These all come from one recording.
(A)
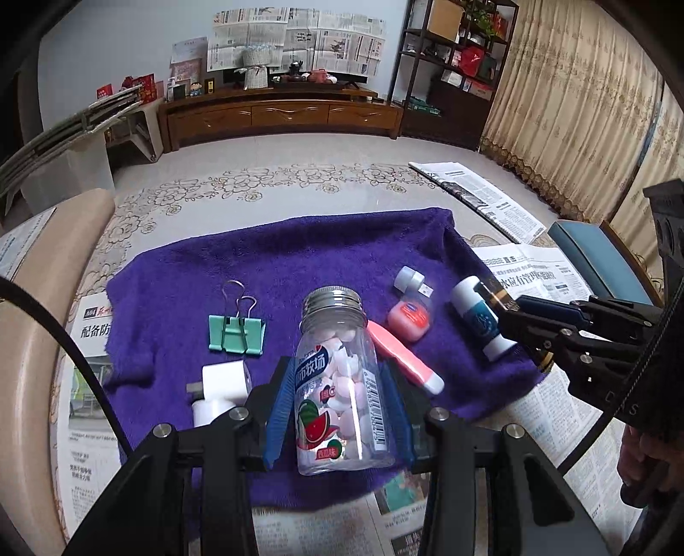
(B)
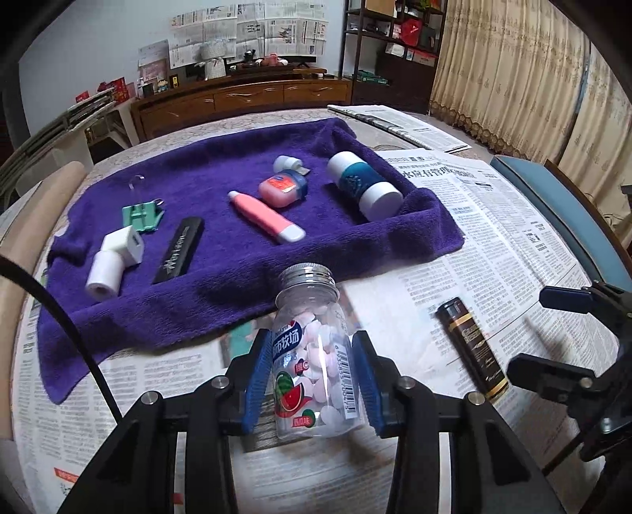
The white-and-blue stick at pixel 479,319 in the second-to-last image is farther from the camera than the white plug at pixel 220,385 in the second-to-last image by 0.06 m.
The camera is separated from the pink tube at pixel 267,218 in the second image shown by 0.18 m.
